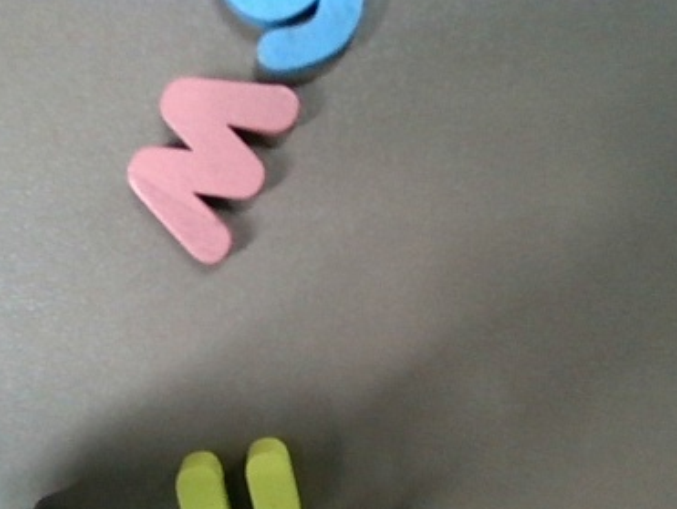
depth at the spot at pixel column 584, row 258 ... 15 cm
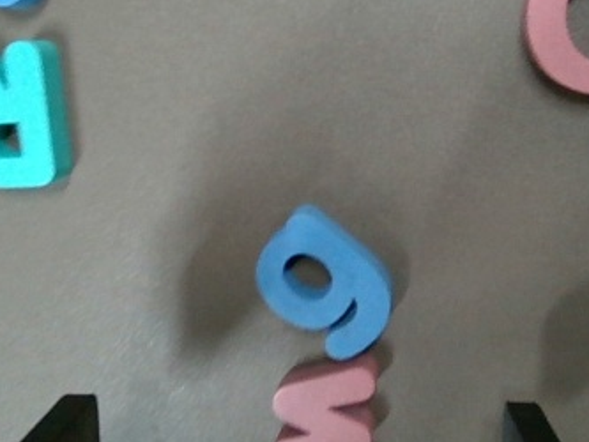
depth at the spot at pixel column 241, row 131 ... 16 cm
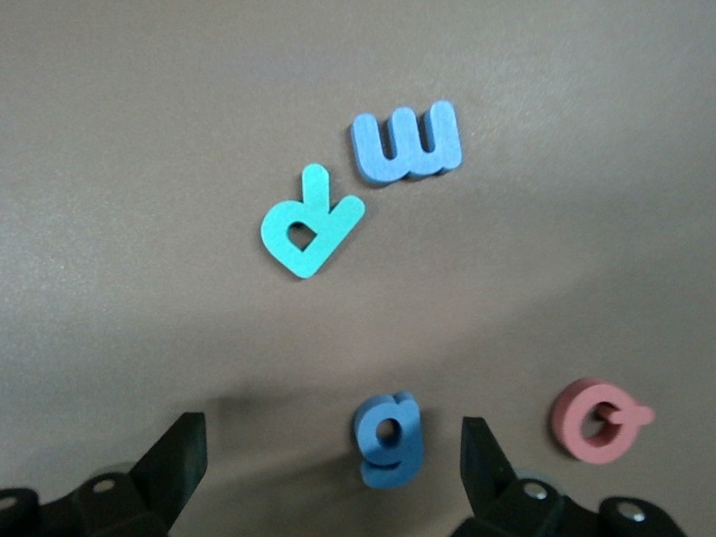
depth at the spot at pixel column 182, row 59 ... 14 cm
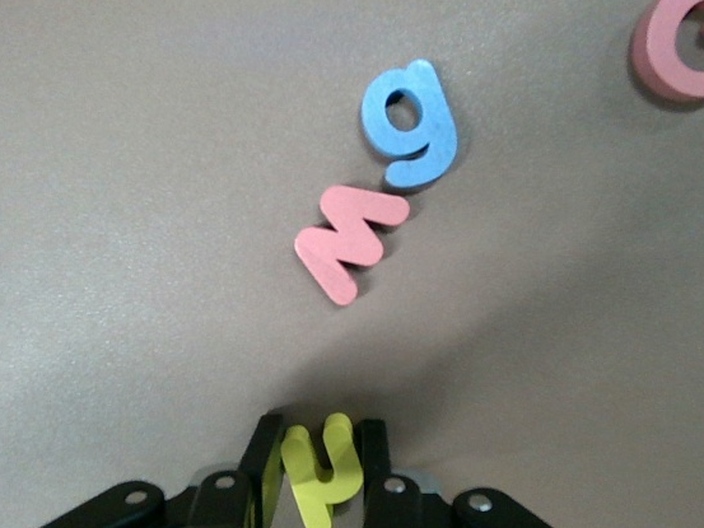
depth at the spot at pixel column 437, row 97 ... 14 cm
